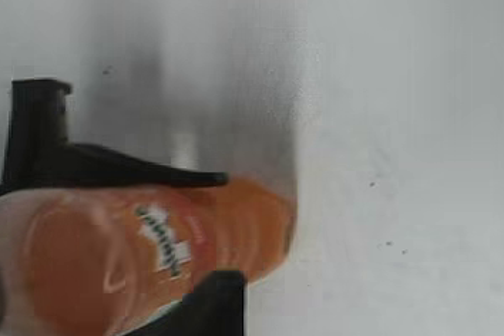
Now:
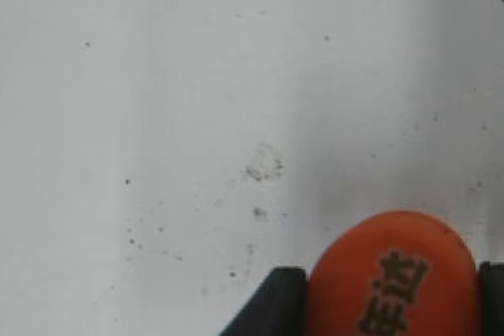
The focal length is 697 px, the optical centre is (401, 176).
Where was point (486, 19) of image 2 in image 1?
out of view
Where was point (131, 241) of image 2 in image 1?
out of view
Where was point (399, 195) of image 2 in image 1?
out of view
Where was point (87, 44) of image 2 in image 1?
out of view
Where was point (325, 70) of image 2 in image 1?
out of view
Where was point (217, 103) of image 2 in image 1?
out of view
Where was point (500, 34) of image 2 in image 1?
out of view
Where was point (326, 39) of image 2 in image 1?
out of view
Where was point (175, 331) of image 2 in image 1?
out of view
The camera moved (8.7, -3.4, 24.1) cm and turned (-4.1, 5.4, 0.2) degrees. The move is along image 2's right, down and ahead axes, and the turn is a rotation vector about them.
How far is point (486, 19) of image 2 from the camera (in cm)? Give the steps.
Same point in image 1: out of view, so can't triangulate
Estimated depth ≈ 13.6 cm
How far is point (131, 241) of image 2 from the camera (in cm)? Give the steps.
Same point in image 1: out of view, so can't triangulate
Estimated depth ≈ 14.7 cm
